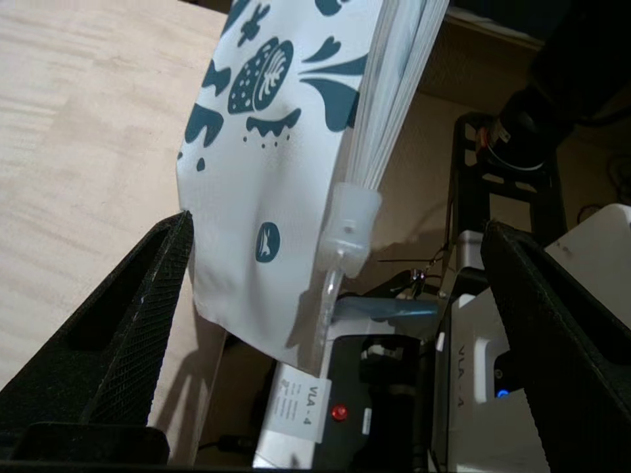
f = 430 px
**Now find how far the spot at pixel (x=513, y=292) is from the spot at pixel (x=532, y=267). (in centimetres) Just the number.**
0.9

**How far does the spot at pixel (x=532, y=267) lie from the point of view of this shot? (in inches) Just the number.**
4.0

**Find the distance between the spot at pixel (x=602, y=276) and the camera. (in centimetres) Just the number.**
27.2

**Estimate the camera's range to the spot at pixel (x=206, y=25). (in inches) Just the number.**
12.9

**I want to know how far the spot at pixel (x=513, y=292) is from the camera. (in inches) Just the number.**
4.2

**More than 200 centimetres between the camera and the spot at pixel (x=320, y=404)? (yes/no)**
No.

